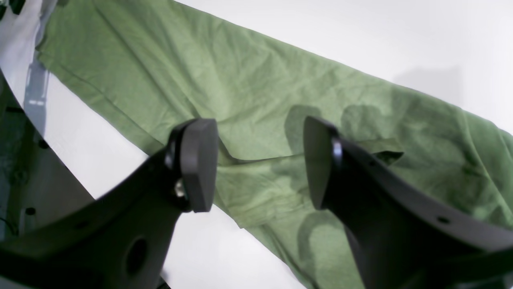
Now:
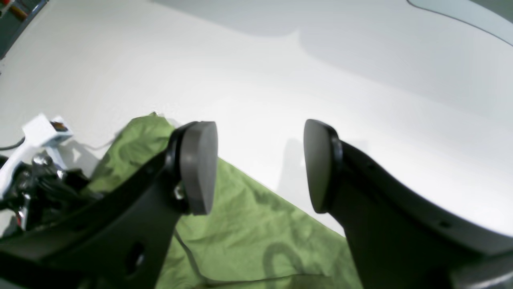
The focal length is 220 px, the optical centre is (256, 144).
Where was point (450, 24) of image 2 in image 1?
out of view
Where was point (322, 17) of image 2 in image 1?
out of view
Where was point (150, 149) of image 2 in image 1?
[165, 22]
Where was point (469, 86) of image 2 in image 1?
out of view
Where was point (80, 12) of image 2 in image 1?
out of view
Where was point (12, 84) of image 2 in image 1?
out of view
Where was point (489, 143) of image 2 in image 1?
out of view
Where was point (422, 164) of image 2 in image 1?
out of view
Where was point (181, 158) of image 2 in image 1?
on the gripper
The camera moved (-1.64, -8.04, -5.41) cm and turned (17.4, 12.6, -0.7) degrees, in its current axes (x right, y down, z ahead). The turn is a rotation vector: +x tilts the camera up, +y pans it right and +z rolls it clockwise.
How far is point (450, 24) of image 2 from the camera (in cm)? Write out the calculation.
In image 1: out of view, so can't triangulate
Depth ≈ 36.7 cm
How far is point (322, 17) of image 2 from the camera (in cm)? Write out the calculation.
In image 1: out of view, so can't triangulate
Depth ≈ 40.2 cm
